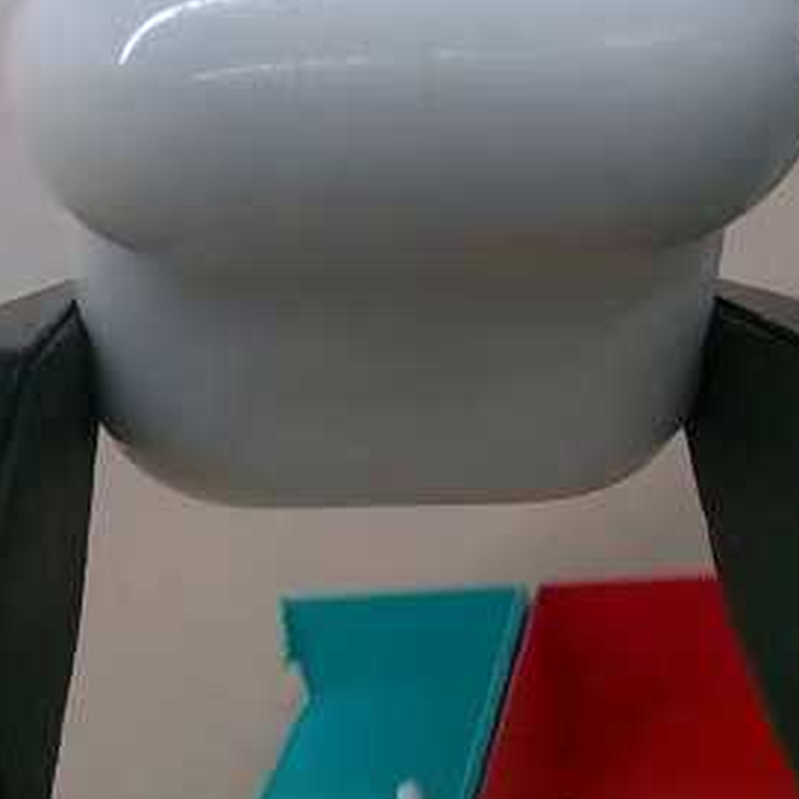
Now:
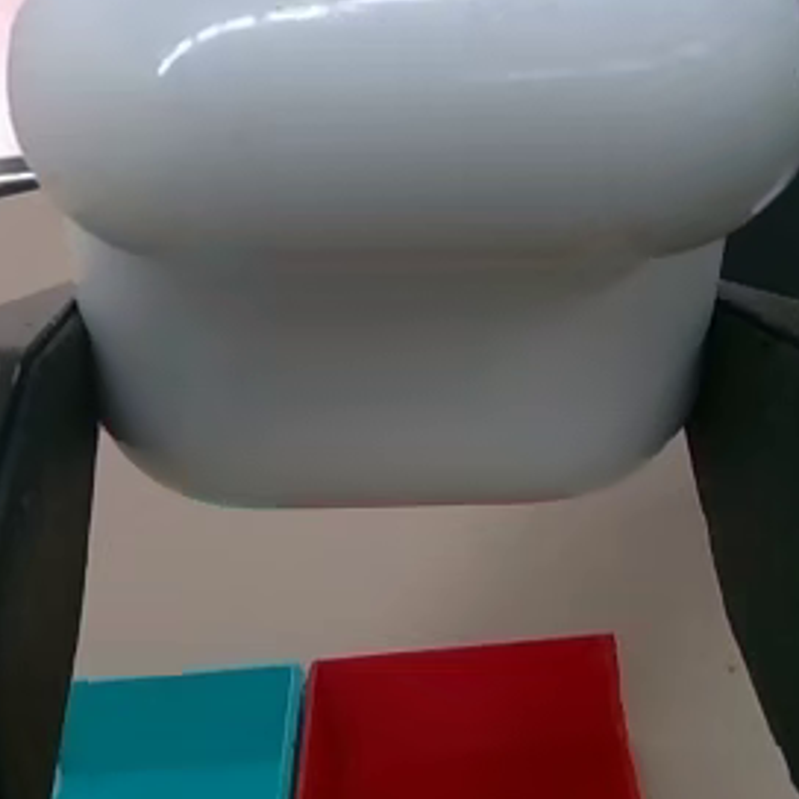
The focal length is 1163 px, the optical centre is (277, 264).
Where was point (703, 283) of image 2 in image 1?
on the gripper
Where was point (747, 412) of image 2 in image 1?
on the gripper
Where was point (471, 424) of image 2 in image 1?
moved
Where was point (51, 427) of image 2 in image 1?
on the gripper
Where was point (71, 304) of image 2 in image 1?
on the gripper
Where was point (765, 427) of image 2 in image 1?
on the gripper
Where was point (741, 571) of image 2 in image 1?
on the gripper
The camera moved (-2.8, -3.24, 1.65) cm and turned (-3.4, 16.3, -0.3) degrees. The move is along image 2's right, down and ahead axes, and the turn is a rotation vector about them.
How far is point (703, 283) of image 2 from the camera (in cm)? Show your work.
In image 1: it moves with the camera, so can't triangulate
Depth by eye ≈ 8.4 cm
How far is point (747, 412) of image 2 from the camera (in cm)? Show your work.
In image 1: it moves with the camera, so can't triangulate
Depth by eye ≈ 8.5 cm
